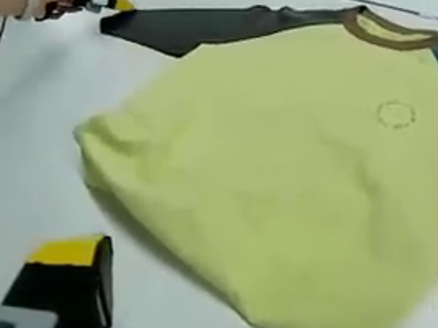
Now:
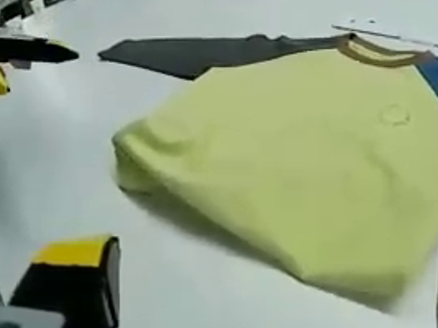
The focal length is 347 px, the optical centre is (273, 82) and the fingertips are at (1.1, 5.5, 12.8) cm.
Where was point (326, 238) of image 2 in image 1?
[287, 275]
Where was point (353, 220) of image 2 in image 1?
[319, 257]
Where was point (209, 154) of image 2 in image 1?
[169, 157]
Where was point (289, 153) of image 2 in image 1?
[260, 159]
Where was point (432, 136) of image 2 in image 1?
out of view
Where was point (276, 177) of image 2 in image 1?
[239, 191]
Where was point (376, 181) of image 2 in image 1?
[362, 203]
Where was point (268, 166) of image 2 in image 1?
[232, 175]
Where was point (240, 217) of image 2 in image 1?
[188, 241]
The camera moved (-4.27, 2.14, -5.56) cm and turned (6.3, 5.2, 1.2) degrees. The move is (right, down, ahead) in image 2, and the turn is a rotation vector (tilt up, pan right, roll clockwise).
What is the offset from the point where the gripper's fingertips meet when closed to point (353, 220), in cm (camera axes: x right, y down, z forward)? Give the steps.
In image 1: (319, 257)
Lens distortion: significant, but it mostly cancels in the depth
With the camera's turn undone = (319, 257) rotated by (-6.3, -5.2, -1.2) degrees = (293, 305)
Parallax in y = 305 - 220 = 85 px
Pixels from centre = 305 - 82 = 223 px
Depth = (focal length * move down - pixels from centre * move ahead) / parallax = (347 * 2.14 - 223 * (-5.56)) / 85 = (742.58 - (-1239.88)) / 85 = 1982.46 / 85 = 23.3 cm
Right of the camera ≈ 5.8 cm
Down from the camera ≈ 10.0 cm
From the fingertips = (right, down, depth) - fingertips = (5.8, 10.0, 23.3) - (1.1, 5.5, 12.8) = (4.7, 4.5, 10.5) cm
Between the fingers? no
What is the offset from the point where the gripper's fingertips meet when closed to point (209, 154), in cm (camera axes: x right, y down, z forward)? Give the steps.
In image 1: (169, 157)
Lens distortion: small
With the camera's turn undone = (169, 157) rotated by (-6.3, -5.2, -1.2) degrees = (132, 204)
Parallax in x = 132 - 209 = -77 px
Pixels from centre = 132 - 273 = -141 px
Depth = (focal length * move right - pixels from centre * move ahead) / parallax = (347 * (-4.27) - (-141) * (-5.56)) / (-77) = (-1481.69 - 783.96) / (-77) = -2265.65 / (-77) = 29.4 cm
Right of the camera ≈ -5.6 cm
Down from the camera ≈ 6.3 cm
From the fingertips = (right, down, depth) - fingertips = (-5.6, 6.3, 29.4) - (1.1, 5.5, 12.8) = (-6.7, 0.8, 16.6) cm
Between the fingers? no
